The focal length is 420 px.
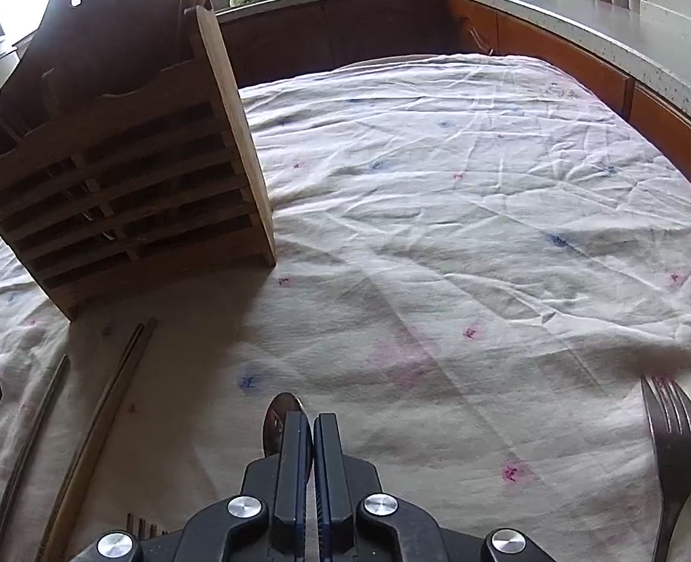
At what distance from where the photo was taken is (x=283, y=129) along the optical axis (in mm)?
351

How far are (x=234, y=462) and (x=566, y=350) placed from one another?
0.14 meters

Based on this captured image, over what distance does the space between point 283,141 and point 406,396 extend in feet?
0.82

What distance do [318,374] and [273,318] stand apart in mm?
40

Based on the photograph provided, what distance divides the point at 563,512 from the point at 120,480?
17.1 cm

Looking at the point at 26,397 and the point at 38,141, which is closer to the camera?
the point at 38,141

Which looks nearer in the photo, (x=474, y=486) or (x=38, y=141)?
(x=474, y=486)

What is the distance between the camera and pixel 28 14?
1.41 meters

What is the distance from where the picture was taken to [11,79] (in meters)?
0.17

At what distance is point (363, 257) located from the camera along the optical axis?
0.21 meters

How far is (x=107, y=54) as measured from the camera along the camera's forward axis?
0.576 ft

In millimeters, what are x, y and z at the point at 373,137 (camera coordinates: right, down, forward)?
(23, -112, 312)

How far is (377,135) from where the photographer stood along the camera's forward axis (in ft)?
1.03

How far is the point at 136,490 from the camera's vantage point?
13.6 cm

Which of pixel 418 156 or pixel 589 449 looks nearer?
pixel 589 449

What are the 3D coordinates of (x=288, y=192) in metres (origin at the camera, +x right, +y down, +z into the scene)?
(-0.037, -0.059, 0.272)

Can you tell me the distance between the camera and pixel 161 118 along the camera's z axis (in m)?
0.16
